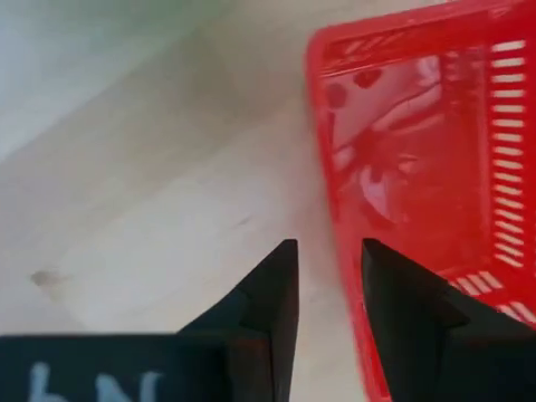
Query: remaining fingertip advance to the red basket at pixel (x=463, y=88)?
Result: ~9.0 centimeters
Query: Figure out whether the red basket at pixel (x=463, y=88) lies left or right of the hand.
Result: Right
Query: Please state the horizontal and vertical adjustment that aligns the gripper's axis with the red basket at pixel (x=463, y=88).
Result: Right 7.6 centimeters, then up 4.5 centimeters
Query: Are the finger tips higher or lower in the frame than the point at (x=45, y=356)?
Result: Higher
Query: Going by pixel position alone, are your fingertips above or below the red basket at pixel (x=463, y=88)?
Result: Below
